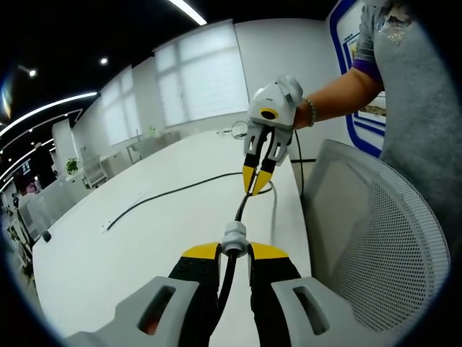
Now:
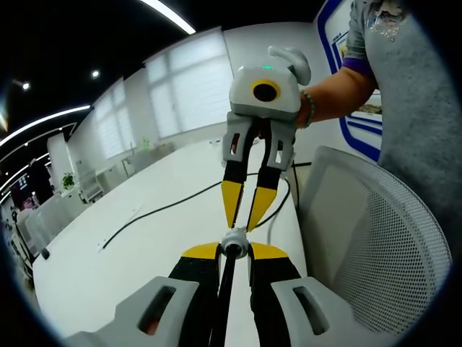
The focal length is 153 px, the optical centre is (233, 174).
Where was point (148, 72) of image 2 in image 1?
[157, 61]
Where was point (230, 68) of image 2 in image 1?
[240, 60]
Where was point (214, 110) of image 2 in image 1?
[222, 101]
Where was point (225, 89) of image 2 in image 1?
[234, 81]
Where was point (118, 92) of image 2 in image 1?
[125, 80]
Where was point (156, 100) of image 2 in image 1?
[164, 88]
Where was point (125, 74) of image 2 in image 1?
[133, 62]
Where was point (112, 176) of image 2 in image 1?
[116, 162]
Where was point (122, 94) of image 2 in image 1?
[130, 82]
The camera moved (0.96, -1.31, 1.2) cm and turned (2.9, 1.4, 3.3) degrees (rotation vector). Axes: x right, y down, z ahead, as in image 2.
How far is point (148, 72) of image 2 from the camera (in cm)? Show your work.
Same point in image 1: (157, 61)
Lens distortion: too large to triangulate
Depth by eye ≈ 228.3 cm
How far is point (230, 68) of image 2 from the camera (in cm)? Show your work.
Same point in image 1: (240, 60)
Lens distortion: too large to triangulate
Depth by eye ≈ 205.8 cm
